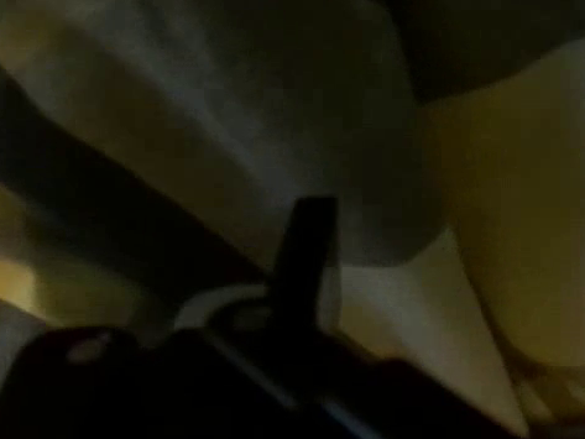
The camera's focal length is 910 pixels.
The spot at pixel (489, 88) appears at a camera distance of 18 cm.
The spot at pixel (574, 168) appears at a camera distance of 18 cm.
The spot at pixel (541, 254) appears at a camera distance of 20 cm.
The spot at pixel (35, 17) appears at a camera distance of 17 cm.
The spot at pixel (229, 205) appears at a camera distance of 19 cm.
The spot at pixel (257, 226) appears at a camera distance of 20 cm.
